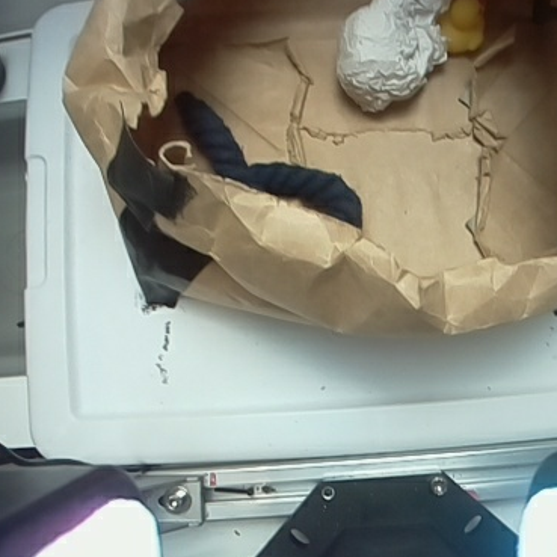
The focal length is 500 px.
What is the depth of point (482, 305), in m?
0.174
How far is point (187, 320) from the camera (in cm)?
28.9
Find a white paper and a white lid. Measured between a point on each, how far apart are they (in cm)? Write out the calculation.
White paper: at (393, 46), depth ~ 26.4 cm
White lid: at (360, 390), depth ~ 28.1 cm
Difference in the image plane ~ 18.8 cm
Depth difference = 28.1 - 26.4 = 1.7 cm
Distance = sqrt(difference in the image plane**2 + depth difference**2) = sqrt(18.8**2 + 1.7**2) = 18.9 cm
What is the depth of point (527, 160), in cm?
28.6
